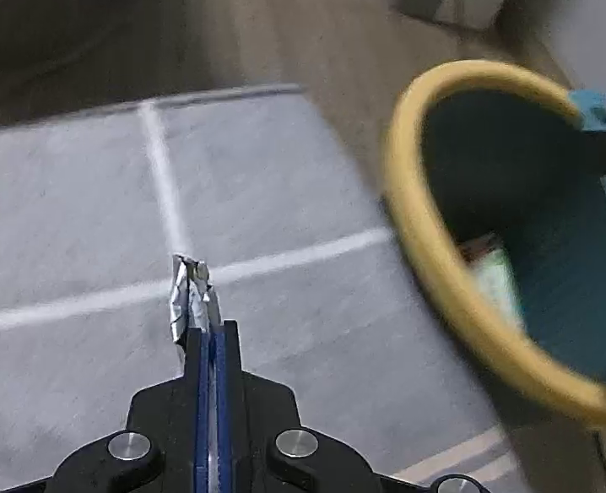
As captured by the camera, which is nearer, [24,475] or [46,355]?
[24,475]

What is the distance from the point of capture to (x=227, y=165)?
277 millimetres

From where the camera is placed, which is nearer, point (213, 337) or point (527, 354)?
point (213, 337)

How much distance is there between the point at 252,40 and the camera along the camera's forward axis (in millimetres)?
731

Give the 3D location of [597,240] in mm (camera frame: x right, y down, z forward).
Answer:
(258, -2, 400)

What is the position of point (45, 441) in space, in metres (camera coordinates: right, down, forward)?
(-0.101, 0.081, 0.181)

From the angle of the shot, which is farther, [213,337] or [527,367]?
[527,367]

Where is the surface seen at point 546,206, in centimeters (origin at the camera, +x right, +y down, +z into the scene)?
(22.1, -3.2, 43.1)

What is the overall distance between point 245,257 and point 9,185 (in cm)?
12.7

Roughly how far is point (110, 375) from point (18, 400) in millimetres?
42

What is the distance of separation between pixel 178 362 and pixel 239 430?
5.46 inches

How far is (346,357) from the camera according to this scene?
9.29 inches

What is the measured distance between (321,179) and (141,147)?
10.0 cm

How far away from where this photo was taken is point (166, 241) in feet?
0.80

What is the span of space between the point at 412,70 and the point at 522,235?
43.4cm

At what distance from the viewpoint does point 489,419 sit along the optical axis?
9.24 inches

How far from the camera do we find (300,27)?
78.3 centimetres

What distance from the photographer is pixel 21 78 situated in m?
0.56

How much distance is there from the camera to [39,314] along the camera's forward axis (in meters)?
0.21

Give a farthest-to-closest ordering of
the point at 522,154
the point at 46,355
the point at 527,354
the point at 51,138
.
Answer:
the point at 522,154, the point at 51,138, the point at 527,354, the point at 46,355

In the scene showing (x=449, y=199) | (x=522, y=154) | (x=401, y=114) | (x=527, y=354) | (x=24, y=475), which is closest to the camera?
(x=24, y=475)

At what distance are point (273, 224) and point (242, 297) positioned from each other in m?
0.04

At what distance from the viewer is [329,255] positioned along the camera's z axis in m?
0.26
